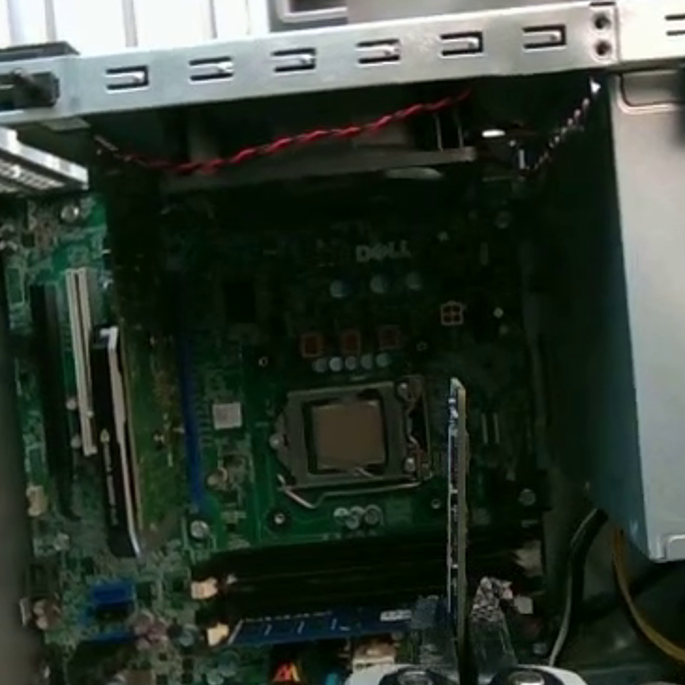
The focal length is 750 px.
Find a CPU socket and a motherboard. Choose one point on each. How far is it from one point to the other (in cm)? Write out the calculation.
CPU socket: pixel (357, 436), depth: about 34.8 cm
Motherboard: pixel (239, 357), depth: about 35.2 cm
Offset in the image plane: about 6.7 cm
Depth offset = 35.2 - 34.8 = 0.4 cm
Distance = sqrt(offset in the image plane^2 + depth offset^2) = sqrt(6.7^2 + 0.4^2) = 6.7 cm
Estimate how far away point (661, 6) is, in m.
0.195
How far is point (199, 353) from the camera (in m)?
0.352
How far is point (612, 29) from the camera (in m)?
0.195
